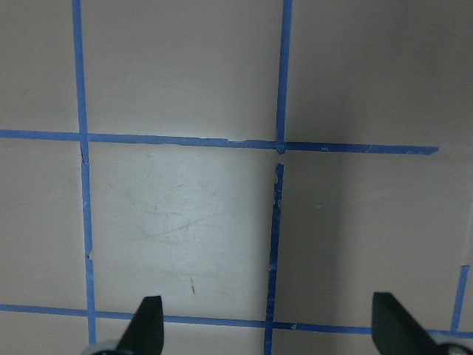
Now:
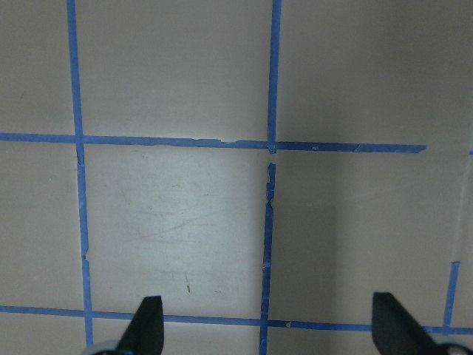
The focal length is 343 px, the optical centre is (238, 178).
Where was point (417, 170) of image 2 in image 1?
[428, 172]
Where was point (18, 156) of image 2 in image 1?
[21, 153]
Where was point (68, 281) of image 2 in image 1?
[71, 280]
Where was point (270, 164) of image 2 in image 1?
[279, 165]
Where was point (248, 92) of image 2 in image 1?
[257, 90]
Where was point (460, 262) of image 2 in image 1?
[469, 266]
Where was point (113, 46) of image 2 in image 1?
[119, 42]
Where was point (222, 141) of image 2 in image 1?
[229, 141]
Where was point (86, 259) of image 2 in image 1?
[89, 258]
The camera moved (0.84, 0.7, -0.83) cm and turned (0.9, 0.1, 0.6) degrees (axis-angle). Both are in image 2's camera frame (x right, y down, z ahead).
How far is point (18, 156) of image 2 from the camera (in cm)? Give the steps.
In image 1: (21, 153)
Lens distortion: small
Without the rotation = (21, 153) rotated by (-0.9, -0.1, -0.6) degrees = (20, 161)
Disparity in y = 161 − 156 = 5 px, too small to triangulate
Estimated depth ≈ 43.4 cm
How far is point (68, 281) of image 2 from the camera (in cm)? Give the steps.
In image 1: (71, 280)
Lens distortion: small
Without the rotation = (71, 280) rotated by (-0.9, -0.1, -0.6) degrees = (71, 288)
Disparity in y = 288 − 281 = 7 px, too small to triangulate
Estimated depth ≈ 46.3 cm
